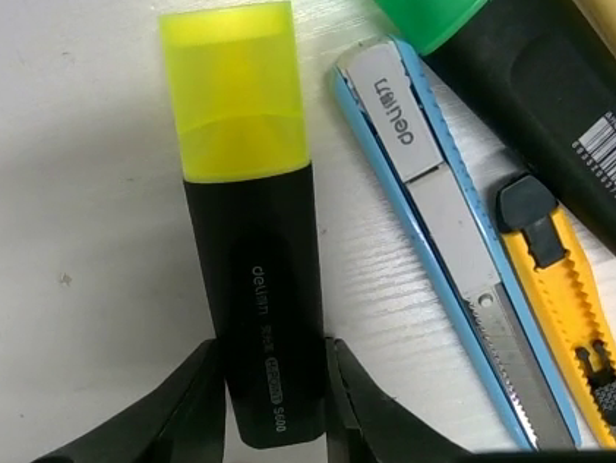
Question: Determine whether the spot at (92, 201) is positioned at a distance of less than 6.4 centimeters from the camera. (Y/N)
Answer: N

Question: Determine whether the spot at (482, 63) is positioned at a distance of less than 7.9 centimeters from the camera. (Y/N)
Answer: N

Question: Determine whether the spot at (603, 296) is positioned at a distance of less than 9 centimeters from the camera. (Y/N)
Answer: N

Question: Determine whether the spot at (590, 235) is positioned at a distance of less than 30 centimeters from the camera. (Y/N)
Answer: Y

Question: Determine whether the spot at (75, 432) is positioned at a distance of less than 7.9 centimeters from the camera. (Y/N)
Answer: N

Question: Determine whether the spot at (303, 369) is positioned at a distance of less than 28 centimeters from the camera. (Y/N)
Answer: Y

